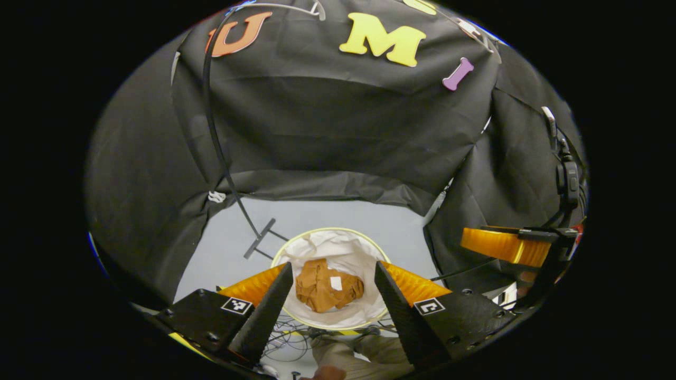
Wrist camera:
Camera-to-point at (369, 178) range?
84.5cm.
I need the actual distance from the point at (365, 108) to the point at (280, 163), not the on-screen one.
46.8cm.
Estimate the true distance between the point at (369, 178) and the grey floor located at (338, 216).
27.8cm.
